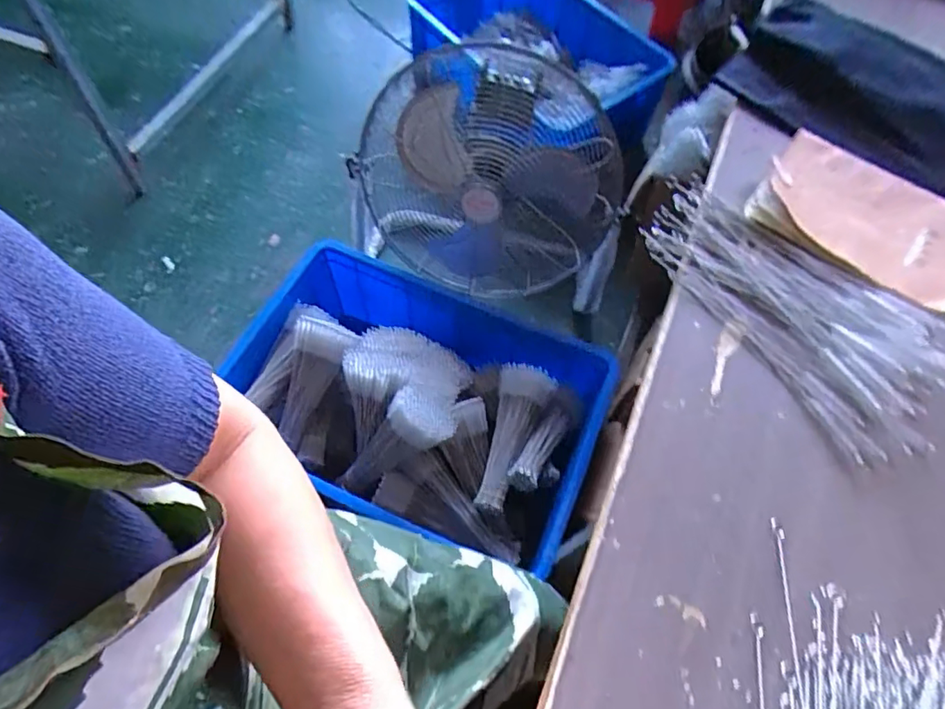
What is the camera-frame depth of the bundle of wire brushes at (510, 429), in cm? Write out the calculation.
Edges: (528, 365), (499, 512)
True span parallel to the image plane ≈ 24.5 cm
Span in the image = sqrt((528 - 499)^2 + (512 - 365)^2) = 150 px
Focal length ≈ 540 px
Distance = focal length * true span / span in the image = 540 * 24.5 / 150 = 88.2 cm
